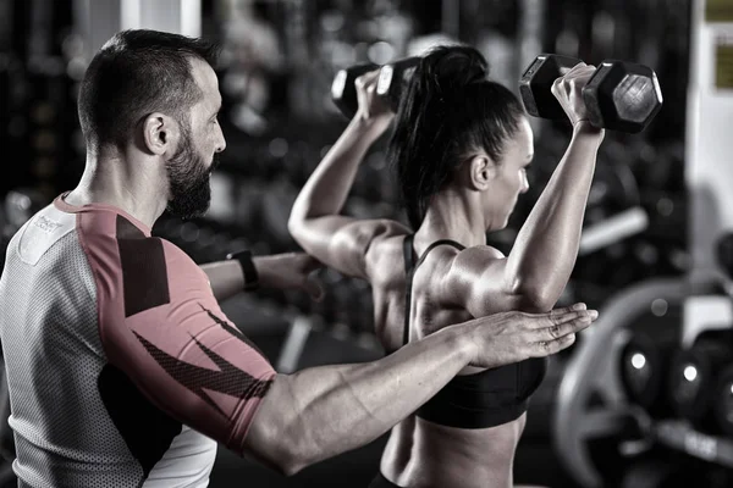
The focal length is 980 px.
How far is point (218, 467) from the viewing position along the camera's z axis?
11.2 ft

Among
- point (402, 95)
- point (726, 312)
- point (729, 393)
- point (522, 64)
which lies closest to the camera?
point (402, 95)

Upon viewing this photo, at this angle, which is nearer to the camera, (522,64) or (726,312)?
(726,312)

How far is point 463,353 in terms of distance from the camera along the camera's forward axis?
1.19 m

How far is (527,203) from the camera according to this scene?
165 inches

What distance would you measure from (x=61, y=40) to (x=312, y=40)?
6.81 feet

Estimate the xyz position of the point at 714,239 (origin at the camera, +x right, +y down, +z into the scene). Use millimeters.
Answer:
(1313, -16, 3717)

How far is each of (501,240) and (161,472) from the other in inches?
115

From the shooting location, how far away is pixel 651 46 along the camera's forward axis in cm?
629

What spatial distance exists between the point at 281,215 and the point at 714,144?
2097 millimetres

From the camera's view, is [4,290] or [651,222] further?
[651,222]

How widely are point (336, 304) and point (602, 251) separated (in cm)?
120

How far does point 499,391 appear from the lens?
1.48 meters

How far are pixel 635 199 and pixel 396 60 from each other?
2.76 metres

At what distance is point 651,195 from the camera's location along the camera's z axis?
4465 mm

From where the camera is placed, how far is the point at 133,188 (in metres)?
1.30

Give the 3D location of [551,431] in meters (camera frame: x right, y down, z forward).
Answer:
(0.72, 0.73, 3.85)

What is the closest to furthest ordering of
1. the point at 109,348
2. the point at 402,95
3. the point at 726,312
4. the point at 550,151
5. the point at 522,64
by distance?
the point at 109,348, the point at 402,95, the point at 726,312, the point at 550,151, the point at 522,64

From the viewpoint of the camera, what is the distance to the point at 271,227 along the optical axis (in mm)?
4914

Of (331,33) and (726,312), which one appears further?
(331,33)

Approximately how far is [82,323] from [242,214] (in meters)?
4.36

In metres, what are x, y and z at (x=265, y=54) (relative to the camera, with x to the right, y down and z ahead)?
(-0.70, -1.32, 6.84)

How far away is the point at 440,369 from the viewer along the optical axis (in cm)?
118
